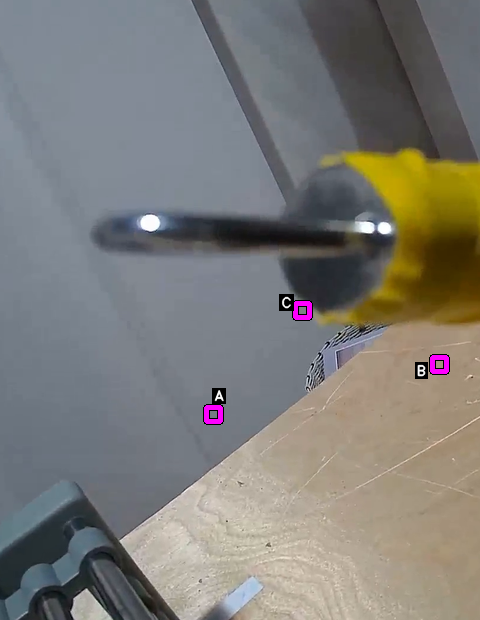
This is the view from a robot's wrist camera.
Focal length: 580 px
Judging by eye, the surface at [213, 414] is 1.58 m from the camera.
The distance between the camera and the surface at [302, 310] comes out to 1.65 m.
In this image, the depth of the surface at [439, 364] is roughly 0.33 m.
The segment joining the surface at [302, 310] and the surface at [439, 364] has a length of 1.33 m.
